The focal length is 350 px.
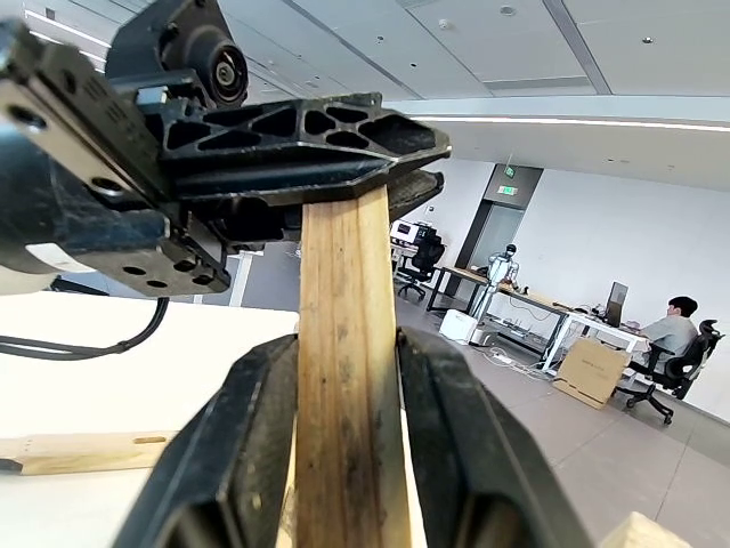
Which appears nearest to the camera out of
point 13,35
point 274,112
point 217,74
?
point 13,35

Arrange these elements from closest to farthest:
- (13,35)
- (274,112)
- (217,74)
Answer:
(13,35) < (274,112) < (217,74)

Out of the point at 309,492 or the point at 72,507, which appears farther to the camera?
the point at 72,507

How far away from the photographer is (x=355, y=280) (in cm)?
9.9

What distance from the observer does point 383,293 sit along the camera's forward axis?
98mm

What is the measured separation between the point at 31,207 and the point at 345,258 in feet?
0.319

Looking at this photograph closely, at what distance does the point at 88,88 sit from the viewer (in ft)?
0.253

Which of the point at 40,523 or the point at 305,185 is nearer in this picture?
the point at 305,185

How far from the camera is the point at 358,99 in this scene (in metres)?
0.107

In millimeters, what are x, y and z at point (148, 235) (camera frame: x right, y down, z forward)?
(-59, -20, 98)

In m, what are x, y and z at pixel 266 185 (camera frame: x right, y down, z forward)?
(-0.027, -0.035, 0.101)

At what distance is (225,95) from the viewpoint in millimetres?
151

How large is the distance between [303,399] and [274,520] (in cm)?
2.8

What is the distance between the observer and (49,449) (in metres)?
0.310

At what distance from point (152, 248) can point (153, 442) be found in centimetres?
34.2

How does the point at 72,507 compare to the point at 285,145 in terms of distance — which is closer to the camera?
the point at 285,145

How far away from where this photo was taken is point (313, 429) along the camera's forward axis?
3.49 inches

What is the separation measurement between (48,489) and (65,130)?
356mm

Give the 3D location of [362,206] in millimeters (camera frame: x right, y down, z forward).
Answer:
(1, -29, 102)

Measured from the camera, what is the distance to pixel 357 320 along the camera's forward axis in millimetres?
96

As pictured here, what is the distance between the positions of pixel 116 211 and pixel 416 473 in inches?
4.14

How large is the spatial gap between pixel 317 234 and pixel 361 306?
2.5cm

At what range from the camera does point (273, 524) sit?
0.069m
